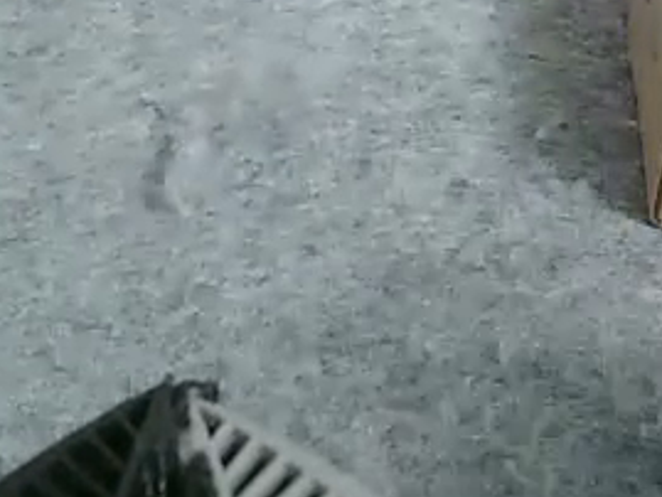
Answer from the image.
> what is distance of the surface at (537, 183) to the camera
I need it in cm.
28.8
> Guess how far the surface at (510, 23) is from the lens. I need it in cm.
33.6
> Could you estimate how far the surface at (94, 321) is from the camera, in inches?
10.2
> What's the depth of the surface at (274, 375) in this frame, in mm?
247
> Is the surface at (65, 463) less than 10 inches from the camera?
yes
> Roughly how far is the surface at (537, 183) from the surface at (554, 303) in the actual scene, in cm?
4.0
